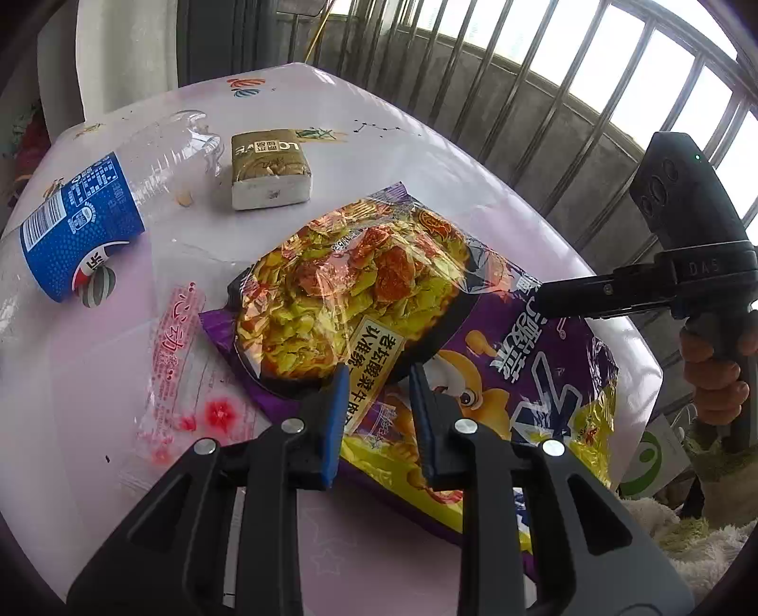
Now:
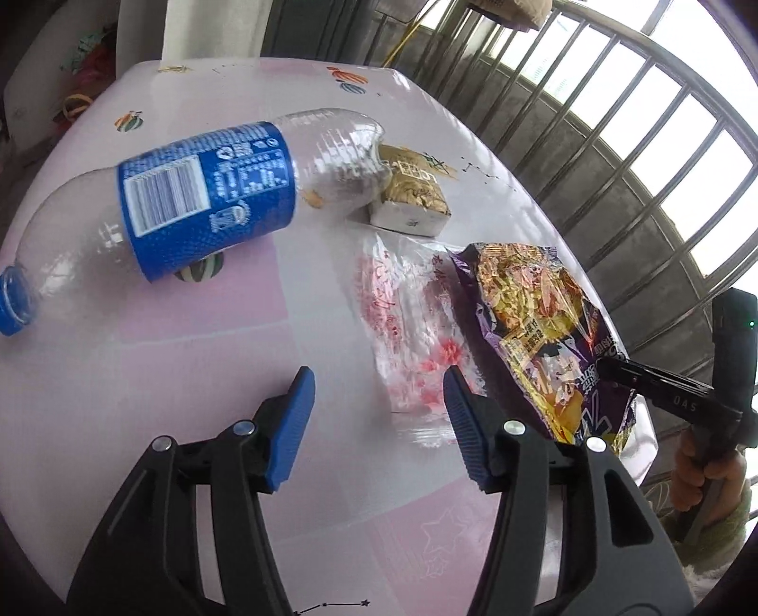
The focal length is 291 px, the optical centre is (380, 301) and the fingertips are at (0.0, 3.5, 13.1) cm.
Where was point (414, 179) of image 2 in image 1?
[268, 153]
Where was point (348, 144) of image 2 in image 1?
[186, 141]
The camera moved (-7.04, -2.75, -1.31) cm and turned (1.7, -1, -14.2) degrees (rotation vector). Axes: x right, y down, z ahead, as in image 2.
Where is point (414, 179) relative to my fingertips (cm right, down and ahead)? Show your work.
In image 1: (268, 153)
Lens distortion: too large to triangulate
Depth ≈ 18.7 cm
Right of the camera ≈ 2.3 cm
Down from the camera ≈ -8.4 cm
Offset = (right, down, depth) − fingertips = (2.3, -8.4, 18.7) − (0.0, 3.5, 13.1) = (2.3, -11.9, 5.6) cm
Would the fingertips close on that exact spot? no
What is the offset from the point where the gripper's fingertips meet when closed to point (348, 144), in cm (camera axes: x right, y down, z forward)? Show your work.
In image 1: (186, 141)
Lens distortion: too large to triangulate
Depth ≈ 13.3 cm
Right of the camera ≈ -1.6 cm
Down from the camera ≈ -8.1 cm
Offset = (right, down, depth) − fingertips = (-1.6, -8.1, 13.3) − (0.0, 3.5, 13.1) = (-1.6, -11.6, 0.2) cm
Would the fingertips close on that exact spot? no
